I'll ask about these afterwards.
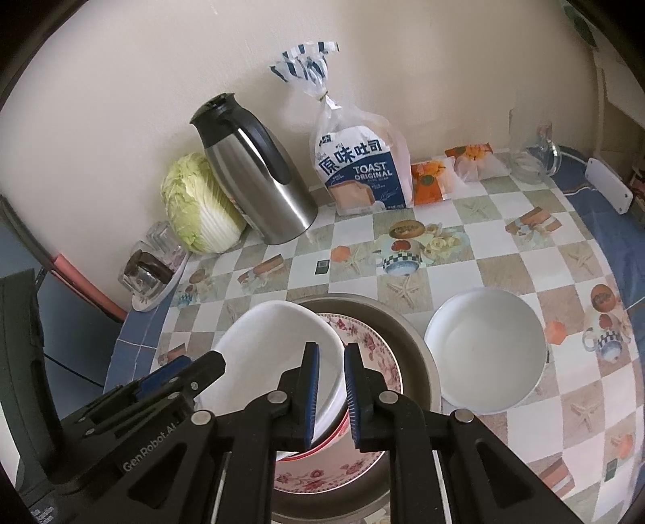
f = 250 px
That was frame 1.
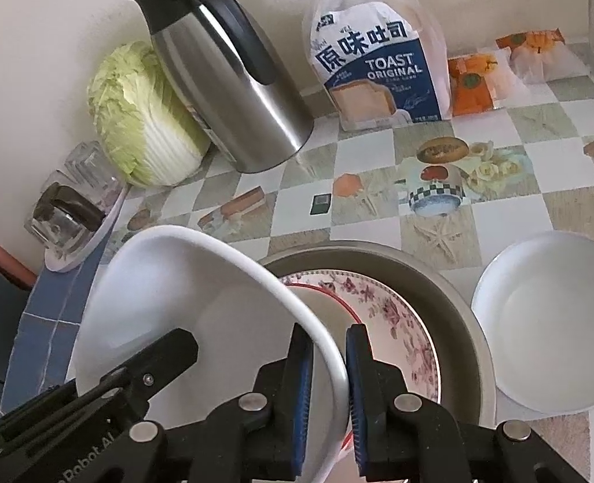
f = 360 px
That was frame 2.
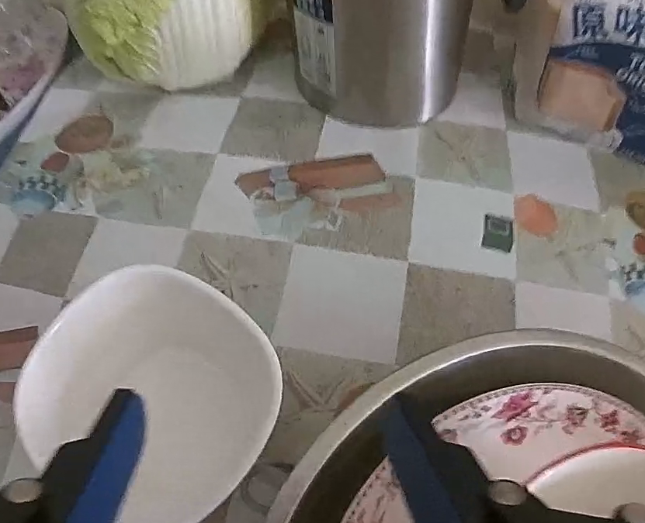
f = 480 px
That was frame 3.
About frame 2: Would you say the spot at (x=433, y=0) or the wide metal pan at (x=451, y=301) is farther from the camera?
The spot at (x=433, y=0)
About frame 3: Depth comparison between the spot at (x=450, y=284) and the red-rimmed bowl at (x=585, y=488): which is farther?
The spot at (x=450, y=284)
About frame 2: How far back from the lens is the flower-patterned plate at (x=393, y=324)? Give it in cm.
22.0 cm
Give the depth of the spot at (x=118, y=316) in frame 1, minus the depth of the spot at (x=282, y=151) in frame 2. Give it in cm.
77.1 cm
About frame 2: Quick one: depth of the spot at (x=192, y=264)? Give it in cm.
14.5 cm
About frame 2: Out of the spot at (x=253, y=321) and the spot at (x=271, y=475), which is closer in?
The spot at (x=271, y=475)
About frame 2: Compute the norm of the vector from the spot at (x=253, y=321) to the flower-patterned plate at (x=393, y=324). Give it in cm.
11.3 cm
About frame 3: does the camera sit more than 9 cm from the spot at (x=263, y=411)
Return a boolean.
True
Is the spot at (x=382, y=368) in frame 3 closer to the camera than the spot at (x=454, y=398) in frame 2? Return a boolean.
False
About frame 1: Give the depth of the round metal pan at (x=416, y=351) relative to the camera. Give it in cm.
19.5 cm
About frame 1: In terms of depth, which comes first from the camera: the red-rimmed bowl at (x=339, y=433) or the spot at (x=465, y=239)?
The red-rimmed bowl at (x=339, y=433)
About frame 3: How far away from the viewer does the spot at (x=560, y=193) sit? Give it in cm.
29.8 cm
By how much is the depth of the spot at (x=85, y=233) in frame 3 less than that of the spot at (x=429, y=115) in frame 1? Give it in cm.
6.8 cm
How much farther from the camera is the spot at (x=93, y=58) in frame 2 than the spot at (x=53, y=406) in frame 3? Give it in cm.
30.1 cm
